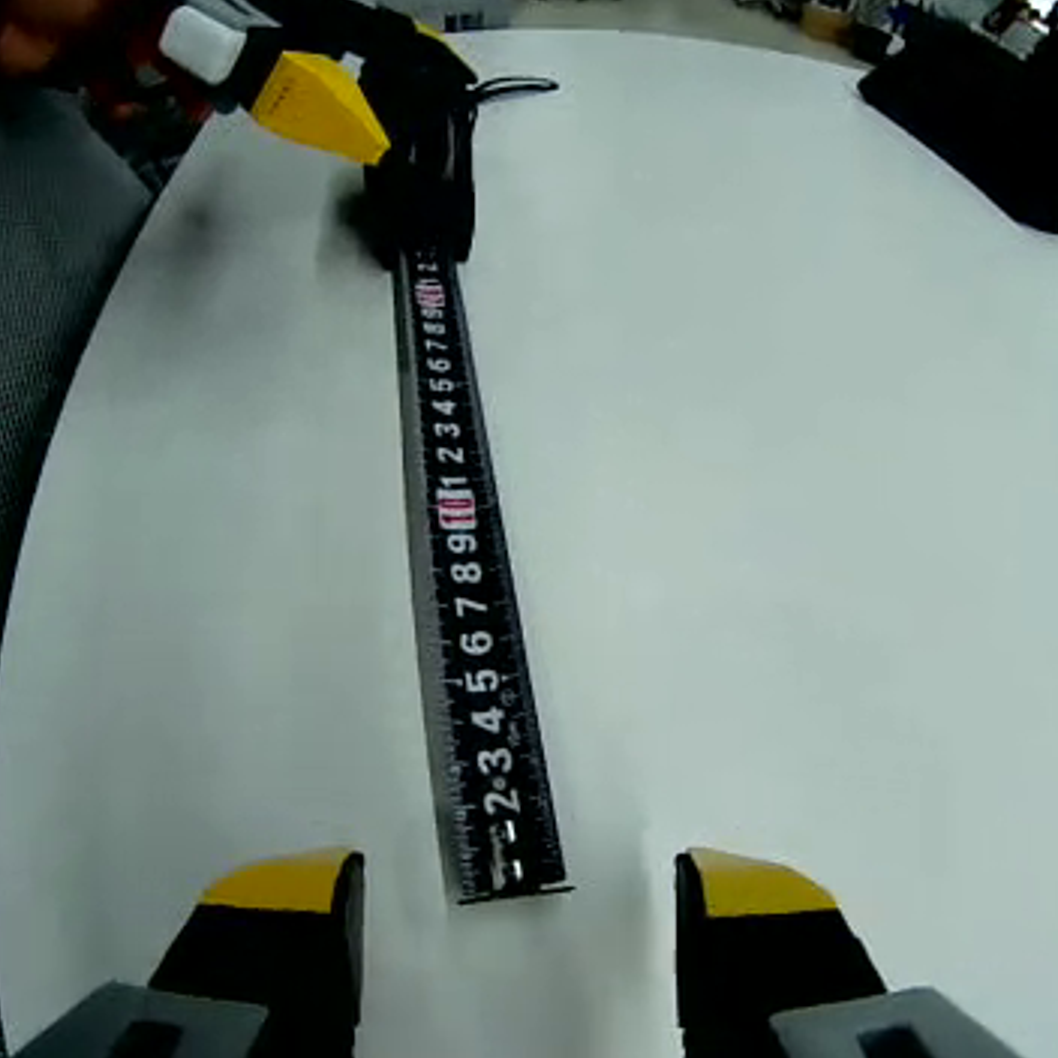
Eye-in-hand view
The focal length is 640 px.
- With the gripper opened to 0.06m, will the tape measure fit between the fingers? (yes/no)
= yes
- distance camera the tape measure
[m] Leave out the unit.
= 0.148
